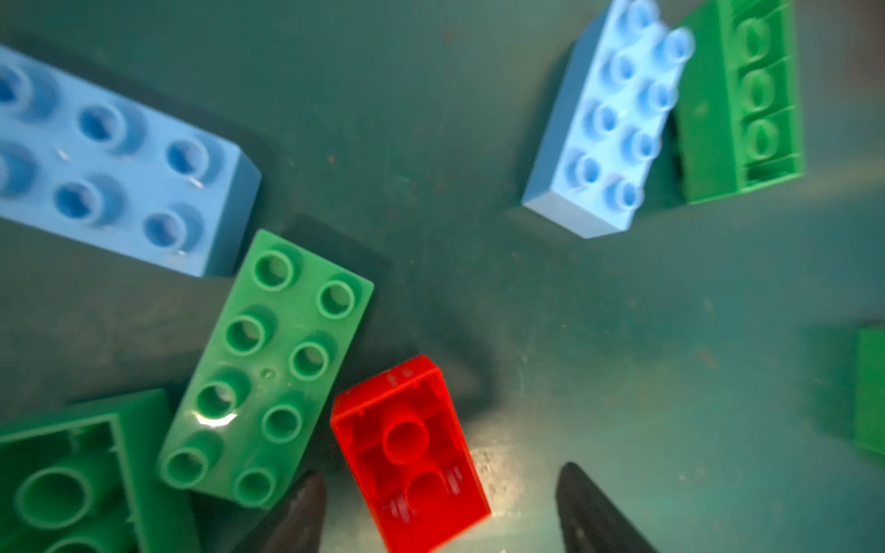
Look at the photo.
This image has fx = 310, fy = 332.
If the light blue brick at <110, 157> were moved halfway toward the green brick at <268, 369>, would it then be right of the green brick at <268, 369> in the camera's view?
Answer:
No.
Turning the image 90 degrees clockwise, in which half would the light blue brick at <110, 157> land, top or bottom?
Answer:
Top.
For a person facing the camera, which one is on their left, the green brick at <268, 369> or the small red brick at <411, 455>?
Answer:
The small red brick.
Reading the photo as a north-up map, which of the light blue brick at <110, 157> or the small red brick at <411, 455> would you reach first when walking in from its northern edge?
Answer:
The light blue brick.
